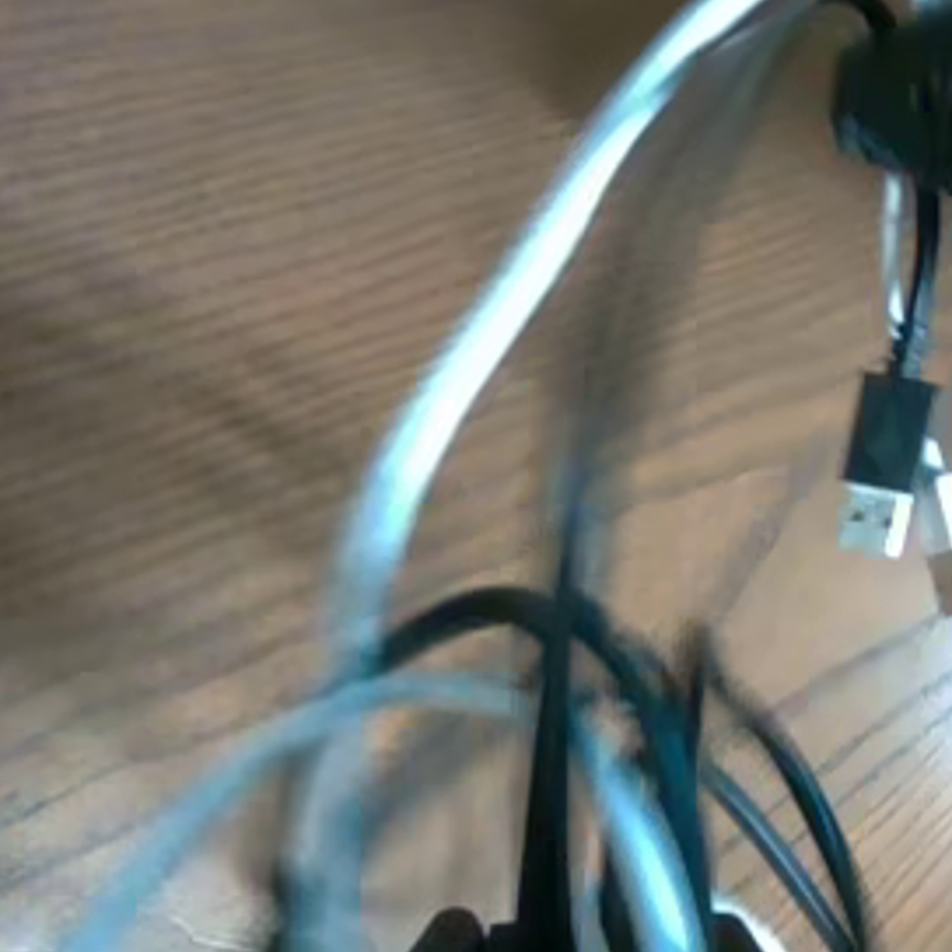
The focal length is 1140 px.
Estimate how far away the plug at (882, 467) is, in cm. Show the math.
True size ≈ 3.4 cm
Edge pixels: (865, 550), (902, 375)
Apparent size = √((902 − 865)² + (550 − 375)²) = 179 px
Distance from the camera = focal length × true size / apparent size = 1140 × 3.4 / 179 = 21.7 cm
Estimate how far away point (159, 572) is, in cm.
22.0
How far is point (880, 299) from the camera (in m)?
0.359
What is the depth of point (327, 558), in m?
0.241
